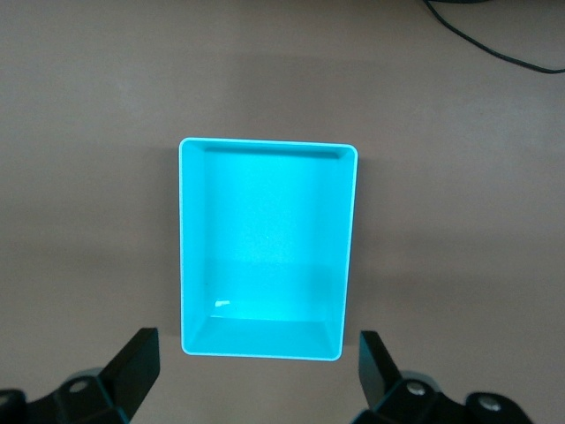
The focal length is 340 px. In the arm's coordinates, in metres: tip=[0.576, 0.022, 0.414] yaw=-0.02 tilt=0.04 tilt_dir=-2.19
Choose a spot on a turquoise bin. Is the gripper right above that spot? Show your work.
Turquoise bin: pixel (266, 205)
Spot straight below the gripper: (281, 212)
Offset right in the image ≈ -0.025 m
Offset up in the image ≈ 0.012 m
Image right, in the arm's axes = (cos(yaw), sin(yaw)) = (cos(-0.02), sin(-0.02)) = (1.000, -0.020)
Image up, in the arm's axes = (-sin(yaw), cos(yaw)) = (0.020, 1.000)
Move = offset right · image right + offset up · image up = -0.025 · (1.000, -0.020) + 0.012 · (0.020, 1.000) = (-0.025, 0.013) m
Target = tip + move = (0.576, 0.022) + (-0.025, 0.013) = (0.551, 0.035) m
Distance to move = √((-0.025)² + 0.013²) = 0.028 m
Lined up (within 0.02 m)? 0.028 ≥ 0.02, so no
